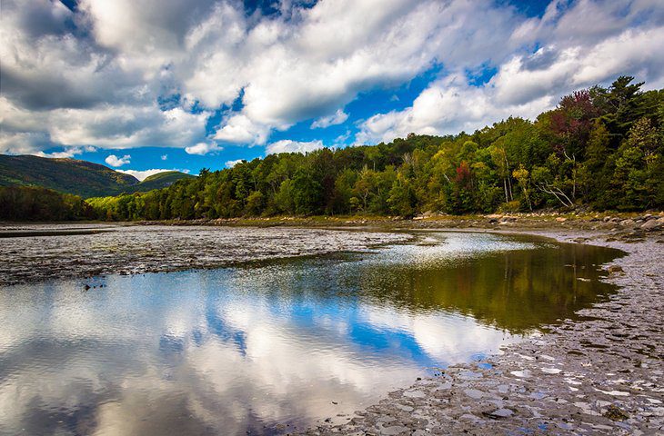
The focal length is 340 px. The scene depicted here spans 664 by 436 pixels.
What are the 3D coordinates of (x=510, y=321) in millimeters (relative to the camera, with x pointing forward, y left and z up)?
(11547, -6023, -3479)

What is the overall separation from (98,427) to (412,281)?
15.6 metres

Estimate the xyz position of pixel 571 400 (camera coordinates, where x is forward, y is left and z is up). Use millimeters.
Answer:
(6133, -4289, -3264)

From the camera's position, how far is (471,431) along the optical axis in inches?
208

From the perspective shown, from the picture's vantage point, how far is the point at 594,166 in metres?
64.8

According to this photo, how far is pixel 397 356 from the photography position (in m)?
8.85

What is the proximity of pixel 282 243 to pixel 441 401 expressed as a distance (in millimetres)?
38696

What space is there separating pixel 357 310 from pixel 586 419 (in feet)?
28.2

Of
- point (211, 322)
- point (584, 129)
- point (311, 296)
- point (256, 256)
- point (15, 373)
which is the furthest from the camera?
point (584, 129)

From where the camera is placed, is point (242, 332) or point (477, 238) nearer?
point (242, 332)

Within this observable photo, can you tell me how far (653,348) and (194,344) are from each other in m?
12.0

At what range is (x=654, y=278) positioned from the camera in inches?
659

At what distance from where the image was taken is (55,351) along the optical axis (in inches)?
373

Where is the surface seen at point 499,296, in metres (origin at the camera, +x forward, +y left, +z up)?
(15.04, -7.37, -3.45)

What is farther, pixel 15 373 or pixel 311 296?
pixel 311 296

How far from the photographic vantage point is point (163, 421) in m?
5.96

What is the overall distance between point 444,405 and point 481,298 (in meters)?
9.73

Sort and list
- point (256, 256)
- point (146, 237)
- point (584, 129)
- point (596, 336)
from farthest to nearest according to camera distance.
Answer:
point (584, 129)
point (146, 237)
point (256, 256)
point (596, 336)

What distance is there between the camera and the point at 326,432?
5.47 meters

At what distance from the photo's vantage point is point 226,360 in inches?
347

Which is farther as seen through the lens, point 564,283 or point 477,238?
point 477,238

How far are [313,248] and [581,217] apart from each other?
51.0m

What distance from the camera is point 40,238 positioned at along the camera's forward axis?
56.1m
